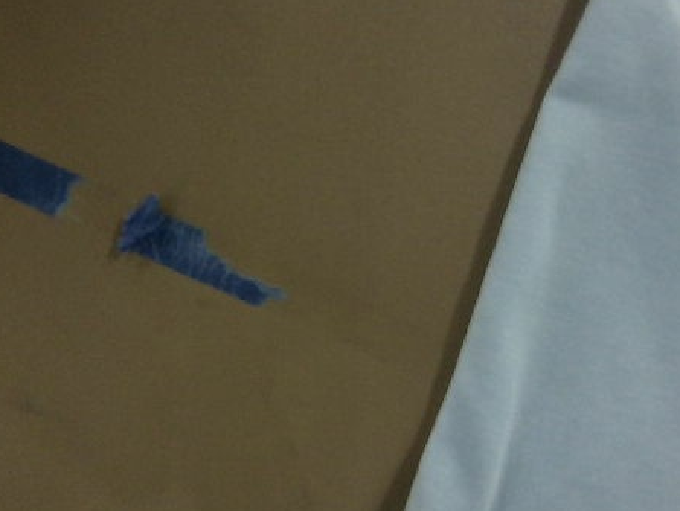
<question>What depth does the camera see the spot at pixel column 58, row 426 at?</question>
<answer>Looks like 15.6 centimeters.</answer>
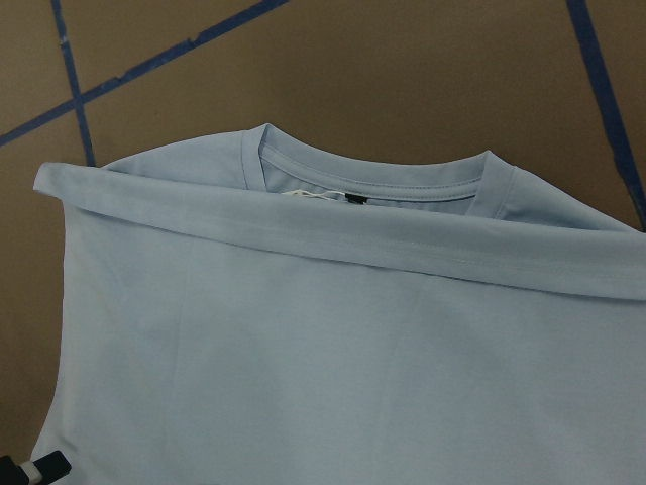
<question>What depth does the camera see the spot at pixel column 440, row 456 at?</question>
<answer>Looks like 30.8 centimeters.</answer>
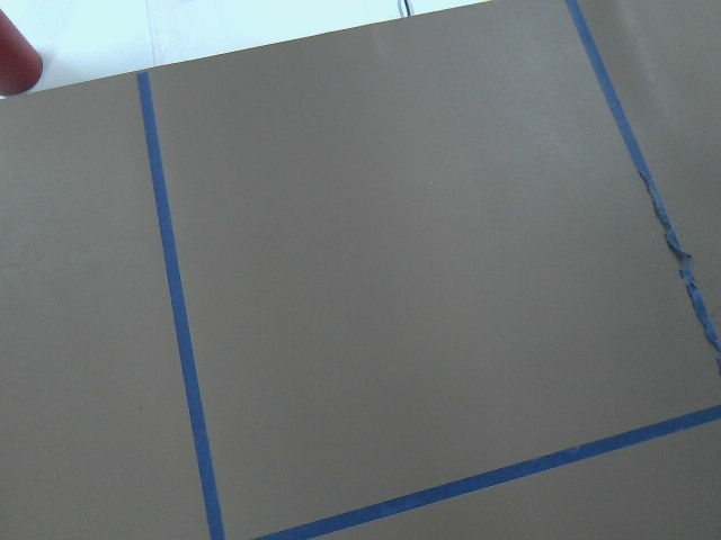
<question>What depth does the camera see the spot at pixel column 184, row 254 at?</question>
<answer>Looks like 42.1 centimeters.</answer>
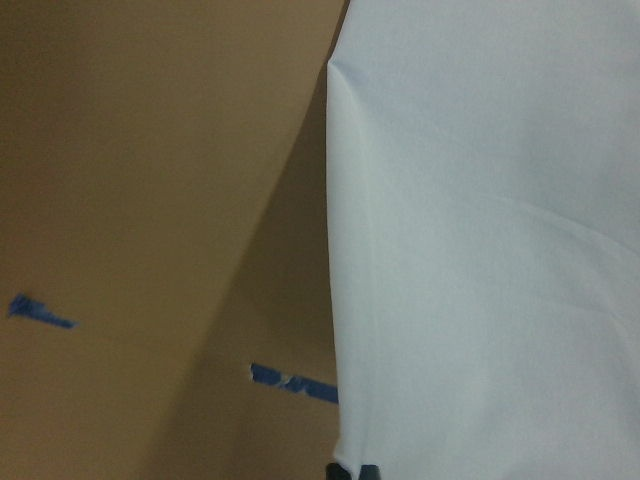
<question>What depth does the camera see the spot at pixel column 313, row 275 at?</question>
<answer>Looks like 27.8 centimeters.</answer>
